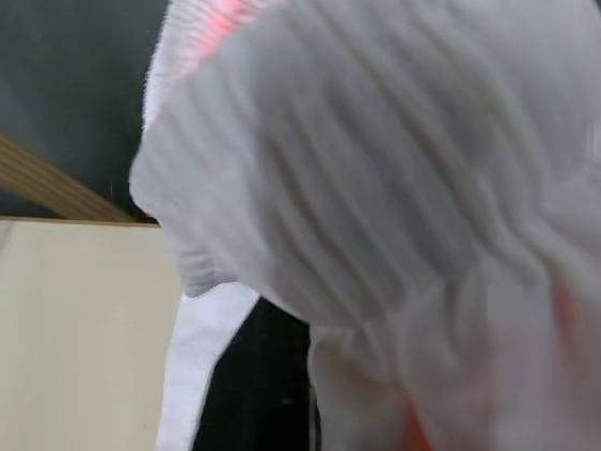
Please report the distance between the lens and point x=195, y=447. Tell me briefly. I'd say 6.0 cm.
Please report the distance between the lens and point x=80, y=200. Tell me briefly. I'd say 49.8 cm.
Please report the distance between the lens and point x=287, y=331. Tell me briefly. I'd say 6.4 cm.
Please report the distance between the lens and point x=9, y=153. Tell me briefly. I'd say 43.2 cm.
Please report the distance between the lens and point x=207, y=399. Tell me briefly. I'd say 6.1 cm.
